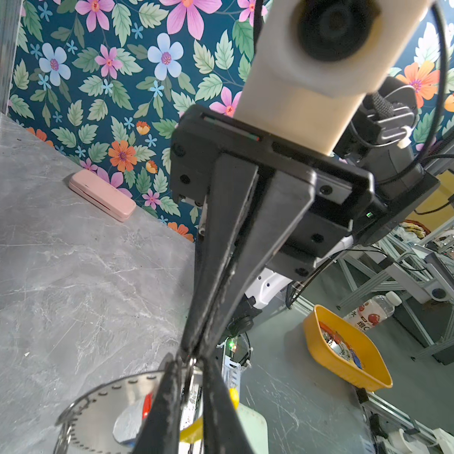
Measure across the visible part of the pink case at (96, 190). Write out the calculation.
True span ≈ 16.4 cm
Edges: (73, 174), (130, 214)
Span in the image = √((130 − 73)² + (214 − 174)²) = 70 px
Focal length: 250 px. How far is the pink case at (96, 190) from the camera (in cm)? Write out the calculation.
Depth = focal length × true span ÷ span in the image = 250 × 16.4 ÷ 70 = 58.6 cm
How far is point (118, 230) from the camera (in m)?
0.619
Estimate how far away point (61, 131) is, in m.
0.744
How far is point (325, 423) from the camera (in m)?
0.552
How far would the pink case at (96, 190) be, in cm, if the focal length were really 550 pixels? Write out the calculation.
Depth = focal length × true span ÷ span in the image = 550 × 16.4 ÷ 70 = 128.9 cm
